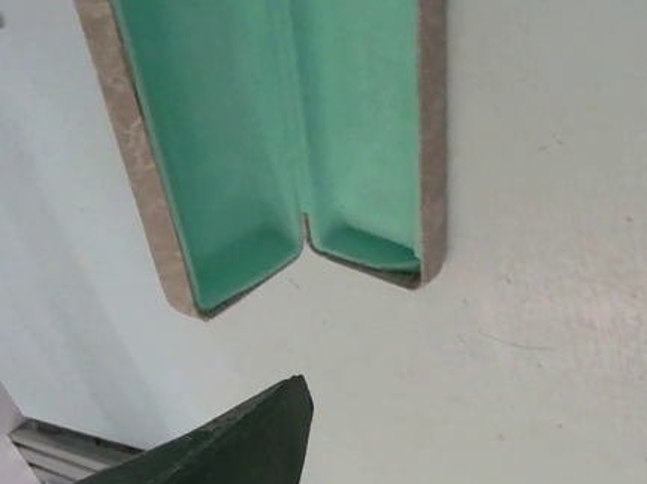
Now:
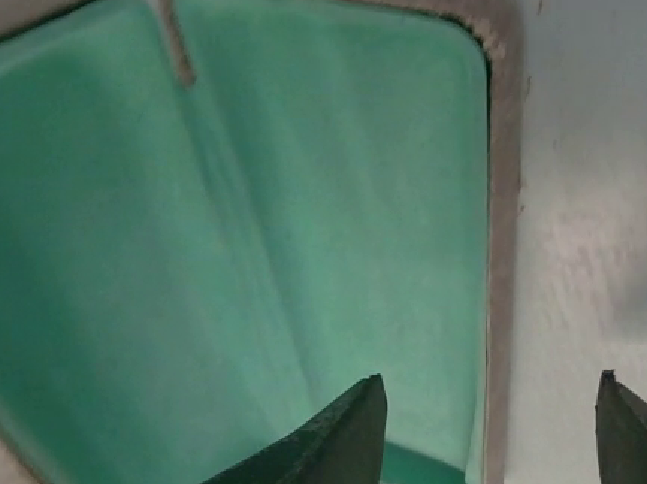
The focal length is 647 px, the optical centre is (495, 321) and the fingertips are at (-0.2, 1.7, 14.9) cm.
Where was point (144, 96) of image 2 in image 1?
out of view
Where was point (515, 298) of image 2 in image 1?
[447, 67]
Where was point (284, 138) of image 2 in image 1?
out of view
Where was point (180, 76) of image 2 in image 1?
out of view
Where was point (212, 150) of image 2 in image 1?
out of view
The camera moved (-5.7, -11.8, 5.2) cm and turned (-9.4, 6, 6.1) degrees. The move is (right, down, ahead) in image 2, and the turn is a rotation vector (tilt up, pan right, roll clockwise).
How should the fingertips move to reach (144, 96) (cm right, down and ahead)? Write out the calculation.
In image 1: out of view, so can't triangulate
Estimated depth: about 13.0 cm
Right of the camera: about -7.2 cm
Down from the camera: about -4.6 cm
From the fingertips = (right, down, depth) - fingertips = (-7.2, -4.6, 13.0) - (-0.2, 1.7, 14.9) = (-7.0, -6.3, -1.9) cm
If I closed now, would that point be between the fingertips? no
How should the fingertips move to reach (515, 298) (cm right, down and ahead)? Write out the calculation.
In image 1: (447, 67)
Lens distortion: small
Corrected for the turn = (447, 67) rotated by (9.4, -6, -6.1) degrees = (335, -59)
Disparity in y = -59 - 298 = -357 px
Pixels from centre = -59 - 321 = -380 px
Depth = (focal length * move down - pixels from centre * move ahead) / disparity = (647 * (-11.8) - (-380) * 5.2) / (-357) = (-7634.6 - (-1976)) / (-357) = -5658.6 / (-357) = 15.9 cm
Right of the camera = (x - centre x) * depth / focal length = (515 - 495) * 15.9 / 647 = 0.5 cm
Down from the camera = (y - centre y) * depth / focal length = (298 - 321) * 15.9 / 647 = -0.6 cm
From the fingertips = (right, down, depth) - fingertips = (0.5, -0.6, 15.9) - (-0.2, 1.7, 14.9) = (0.7, -2.3, 1.0) cm
If I closed now, would that point be between the fingertips? no
